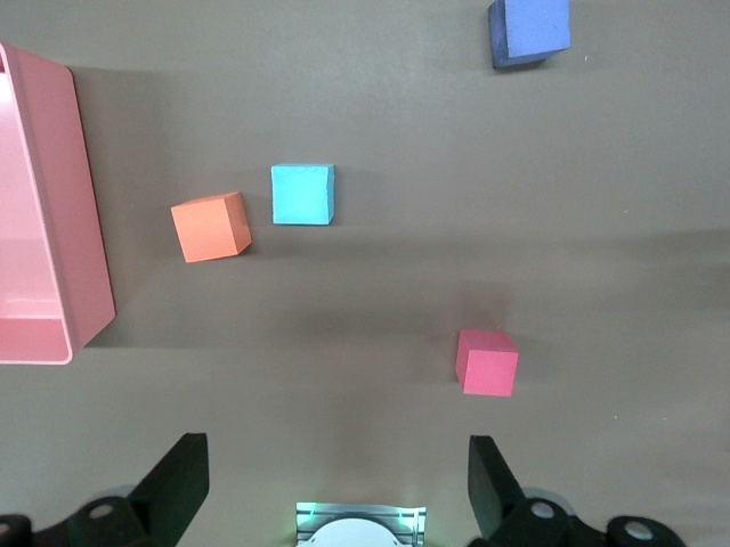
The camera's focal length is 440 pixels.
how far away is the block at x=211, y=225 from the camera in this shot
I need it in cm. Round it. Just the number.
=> 47
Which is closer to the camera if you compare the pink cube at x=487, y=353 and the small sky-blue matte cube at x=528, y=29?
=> small sky-blue matte cube
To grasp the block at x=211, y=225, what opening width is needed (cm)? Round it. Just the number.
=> 8
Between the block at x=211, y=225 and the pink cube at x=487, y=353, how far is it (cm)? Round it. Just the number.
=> 34
